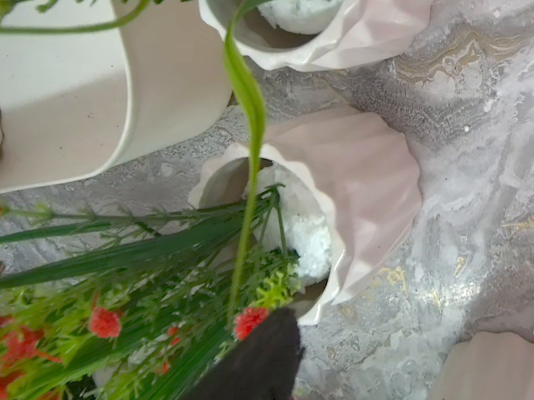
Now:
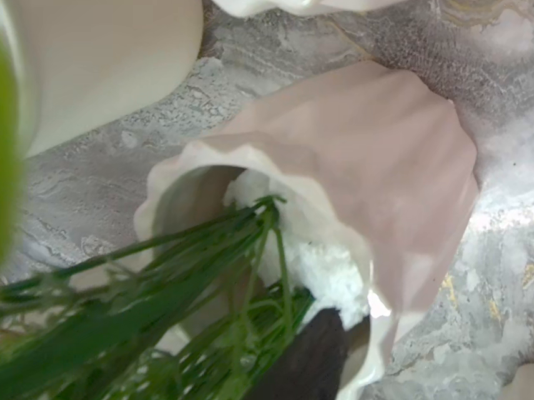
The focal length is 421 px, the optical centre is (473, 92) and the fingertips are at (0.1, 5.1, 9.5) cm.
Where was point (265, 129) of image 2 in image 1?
[276, 139]
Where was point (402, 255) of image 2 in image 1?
[354, 218]
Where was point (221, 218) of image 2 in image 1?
[239, 202]
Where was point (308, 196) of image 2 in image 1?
[299, 174]
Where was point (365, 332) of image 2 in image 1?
[329, 275]
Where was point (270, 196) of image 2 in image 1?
[275, 185]
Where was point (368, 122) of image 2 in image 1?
[342, 137]
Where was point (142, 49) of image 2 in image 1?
[195, 96]
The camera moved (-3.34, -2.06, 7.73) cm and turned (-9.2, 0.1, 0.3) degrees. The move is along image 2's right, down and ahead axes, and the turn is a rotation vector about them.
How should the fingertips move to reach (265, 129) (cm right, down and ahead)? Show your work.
Same point in image 1: (276, 139)
Lens distortion: small
Without the rotation = (276, 139) rotated by (9.2, -0.1, -0.3) degrees = (276, 72)
Shift in y = 72 - 129 = -57 px
Pixels from centre = 72 - 92 = -20 px
Depth = (focal length · move down - pixels from centre · move ahead) / shift = (421 · (-2.06) - (-20) · 7.73) / (-57) = (-867.26 - (-154.6)) / (-57) = -712.66 / (-57) = 12.5 cm
Right of the camera = (x - centre x) · depth / focal length = (265 - 473) · 12.5 / 421 = -6.2 cm
Down from the camera = (y - centre y) · depth / focal length = (129 - 92) · 12.5 / 421 = 1.1 cm
From the fingertips = (right, down, depth) - fingertips = (-6.2, 1.1, 12.5) - (0.1, 5.1, 9.5) = (-6.3, -4.0, 3.0) cm
Between the fingers? no
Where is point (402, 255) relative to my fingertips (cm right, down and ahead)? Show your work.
Same point in image 1: (354, 218)
Lens distortion: small
Without the rotation = (354, 218) rotated by (9.2, -0.1, -0.3) degrees = (358, 148)
Shift in y = 148 - 255 = -107 px
Pixels from centre = 148 - 92 = 56 px
Depth = (focal length · move down - pixels from centre · move ahead) / shift = (421 · (-2.06) - 56 · 7.73) / (-107) = (-867.26 - 432.88) / (-107) = -1300.14 / (-107) = 12.2 cm
Right of the camera ≈ -2.0 cm
Down from the camera ≈ 4.4 cm
From the fingertips = (right, down, depth) - fingertips = (-2.0, 4.4, 12.2) - (0.1, 5.1, 9.5) = (-2.1, -0.7, 2.7) cm
Between the fingers? no
